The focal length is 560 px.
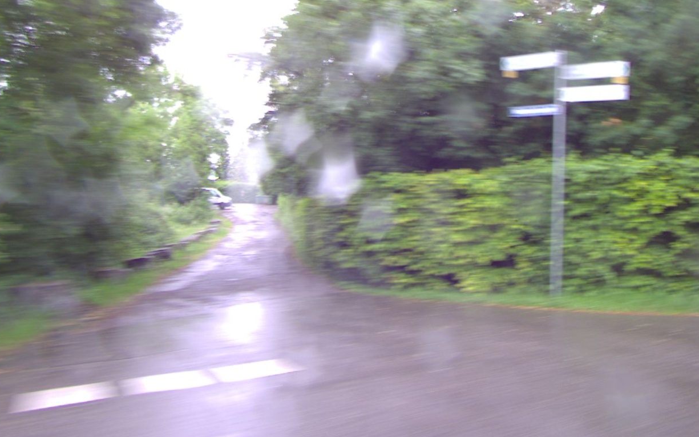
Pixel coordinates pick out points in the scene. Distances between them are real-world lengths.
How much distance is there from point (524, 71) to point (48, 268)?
10493 millimetres

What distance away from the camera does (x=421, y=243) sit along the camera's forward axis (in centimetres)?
1004

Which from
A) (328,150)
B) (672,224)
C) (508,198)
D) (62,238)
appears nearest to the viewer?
(672,224)

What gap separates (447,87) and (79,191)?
31.3 feet

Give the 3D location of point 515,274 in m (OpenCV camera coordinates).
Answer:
(2.74, 0.87, 9.48)

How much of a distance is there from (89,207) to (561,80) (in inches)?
409

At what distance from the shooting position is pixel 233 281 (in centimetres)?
1161

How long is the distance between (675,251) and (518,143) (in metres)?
3.19

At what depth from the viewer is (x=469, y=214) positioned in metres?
9.71

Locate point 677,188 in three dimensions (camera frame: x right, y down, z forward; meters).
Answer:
(4.85, -0.44, 8.45)

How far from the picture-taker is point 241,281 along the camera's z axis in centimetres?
1172

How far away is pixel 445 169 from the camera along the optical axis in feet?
38.1

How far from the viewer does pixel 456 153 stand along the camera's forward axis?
10.3m

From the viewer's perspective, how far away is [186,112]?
147 ft

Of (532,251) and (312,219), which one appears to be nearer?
(532,251)

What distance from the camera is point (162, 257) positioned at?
57.4 feet

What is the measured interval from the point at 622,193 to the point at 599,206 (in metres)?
0.38

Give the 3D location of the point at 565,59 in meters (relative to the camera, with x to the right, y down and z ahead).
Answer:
(3.99, -2.83, 10.36)

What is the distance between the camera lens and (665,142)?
926 centimetres

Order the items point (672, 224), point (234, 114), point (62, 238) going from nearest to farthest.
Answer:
1. point (672, 224)
2. point (62, 238)
3. point (234, 114)

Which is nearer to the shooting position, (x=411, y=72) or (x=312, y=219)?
(x=411, y=72)

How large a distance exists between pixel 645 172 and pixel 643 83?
6.24 feet

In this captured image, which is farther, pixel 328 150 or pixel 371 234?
pixel 328 150
